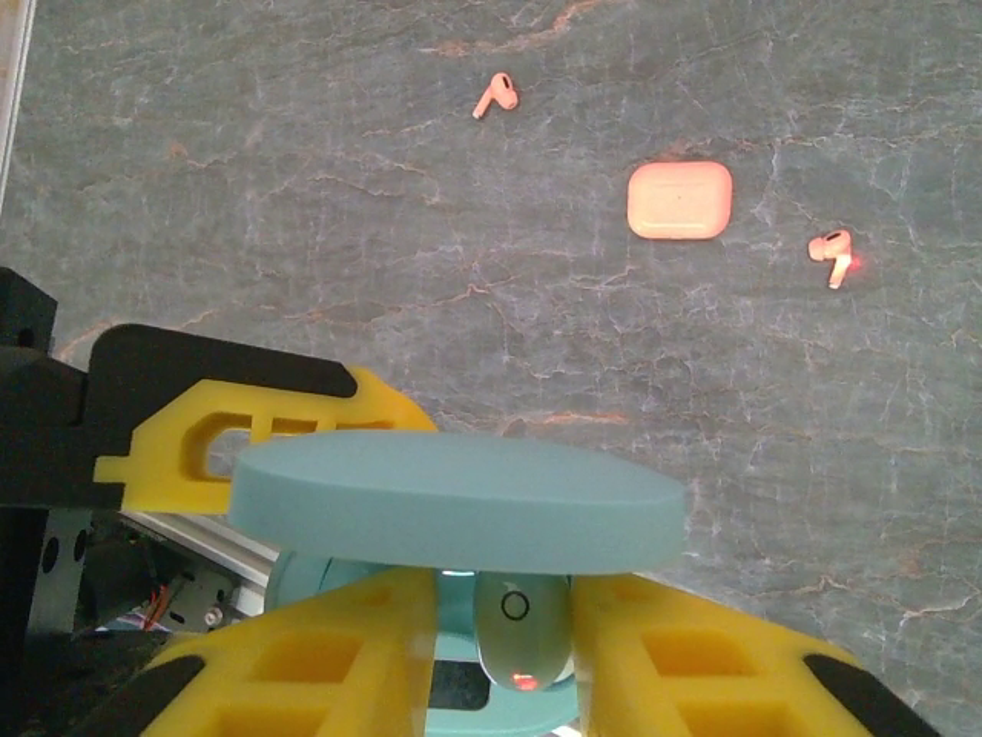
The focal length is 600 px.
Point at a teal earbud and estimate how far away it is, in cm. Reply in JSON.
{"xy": [522, 627], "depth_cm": 9.0}
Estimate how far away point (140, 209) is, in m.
0.488
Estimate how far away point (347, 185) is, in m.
0.434
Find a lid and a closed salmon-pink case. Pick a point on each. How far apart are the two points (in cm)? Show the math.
Lid: at (458, 502), depth ≈ 6.4 cm
Closed salmon-pink case: at (680, 201), depth ≈ 35.5 cm
Difference in the image plane ≈ 15.8 cm
Depth difference = 35.5 - 6.4 = 29.1 cm
Total distance = √(difference in the image plane² + depth difference²) = √(15.8² + 29.1²) = 33.1 cm
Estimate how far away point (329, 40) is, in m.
0.430
